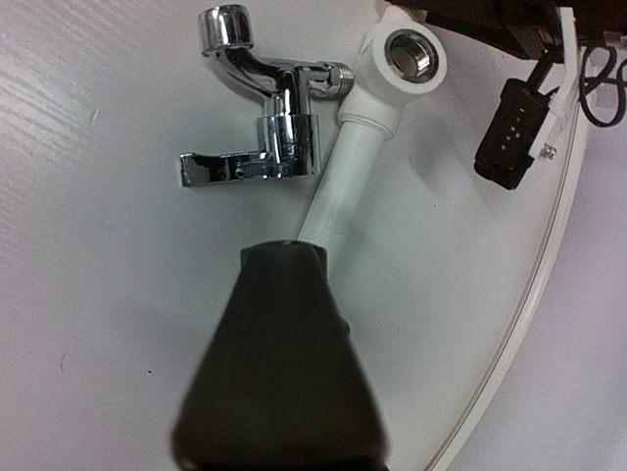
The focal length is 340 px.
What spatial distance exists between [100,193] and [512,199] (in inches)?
15.20

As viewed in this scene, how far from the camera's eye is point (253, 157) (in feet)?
0.518

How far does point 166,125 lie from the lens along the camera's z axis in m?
0.142

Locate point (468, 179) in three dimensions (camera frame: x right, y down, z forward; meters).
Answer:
(0.145, -0.051, 0.275)

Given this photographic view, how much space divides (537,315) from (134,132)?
622 mm

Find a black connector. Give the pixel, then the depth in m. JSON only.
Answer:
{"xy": [509, 132], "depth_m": 0.136}

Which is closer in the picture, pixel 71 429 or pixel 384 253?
pixel 71 429

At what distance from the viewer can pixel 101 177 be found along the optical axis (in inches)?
5.20

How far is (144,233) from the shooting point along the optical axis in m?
0.149

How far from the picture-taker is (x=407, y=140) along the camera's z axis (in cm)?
22.3

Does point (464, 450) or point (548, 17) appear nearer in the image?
point (548, 17)

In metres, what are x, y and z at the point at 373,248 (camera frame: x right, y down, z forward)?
(0.047, 0.009, 0.231)

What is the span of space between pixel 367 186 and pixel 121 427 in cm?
22.0

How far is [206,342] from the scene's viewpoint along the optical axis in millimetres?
181

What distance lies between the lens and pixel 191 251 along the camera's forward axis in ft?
0.539

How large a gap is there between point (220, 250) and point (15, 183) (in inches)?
4.33

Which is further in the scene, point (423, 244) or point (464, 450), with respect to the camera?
point (464, 450)

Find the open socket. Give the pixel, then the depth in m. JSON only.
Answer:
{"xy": [413, 54], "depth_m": 0.154}

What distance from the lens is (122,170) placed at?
13.7 cm
